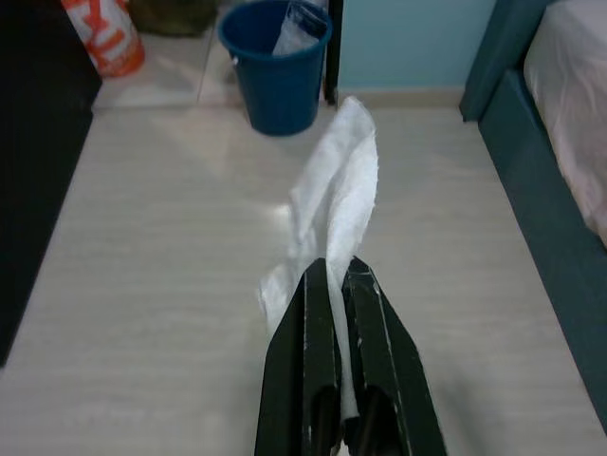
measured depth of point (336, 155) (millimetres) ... 120
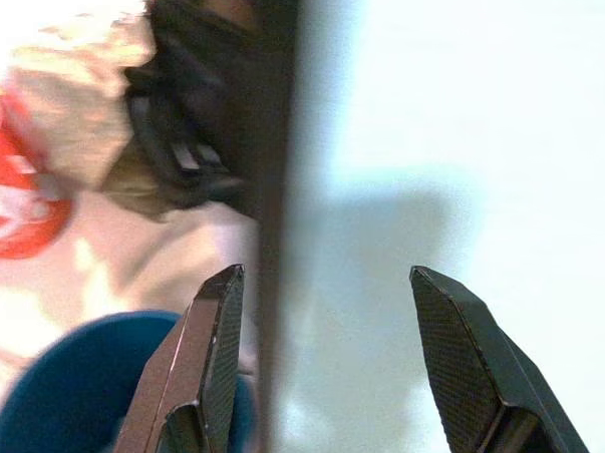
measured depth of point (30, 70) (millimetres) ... 784
